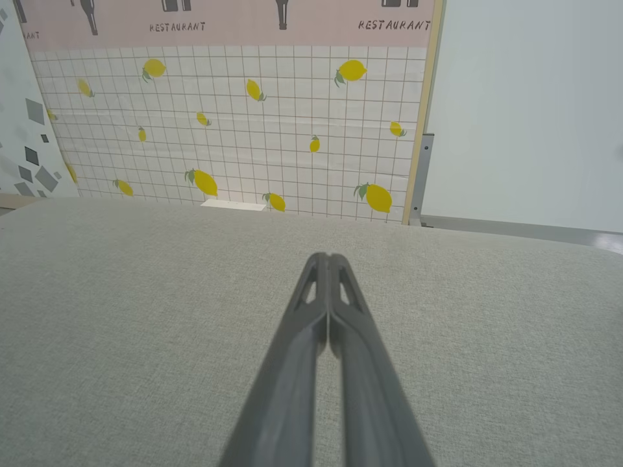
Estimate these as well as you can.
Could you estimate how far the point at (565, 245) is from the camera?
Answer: Looks like 0.460 m.
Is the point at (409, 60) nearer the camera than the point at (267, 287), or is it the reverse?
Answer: The point at (267, 287), by the look of it.
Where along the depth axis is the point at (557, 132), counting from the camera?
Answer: Somewhere near 0.932 m.
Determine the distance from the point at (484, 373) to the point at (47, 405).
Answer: About 0.344 m, straight-line.
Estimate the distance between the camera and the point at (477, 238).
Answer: Around 0.462 m.
